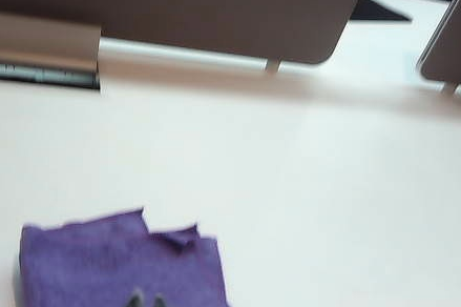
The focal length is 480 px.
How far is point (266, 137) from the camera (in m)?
0.657
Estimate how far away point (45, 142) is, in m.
0.541
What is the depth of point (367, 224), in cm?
54.9
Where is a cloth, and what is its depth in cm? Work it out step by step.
Position in the image: (121, 286)
Edges: (23, 292), (224, 292)
Apparent size = 224 − 23 = 201 px
Actual size ≈ 16.1 cm
Distance = focal length × actual size ÷ apparent size = 480 × 16.1 ÷ 201 = 38.4 cm
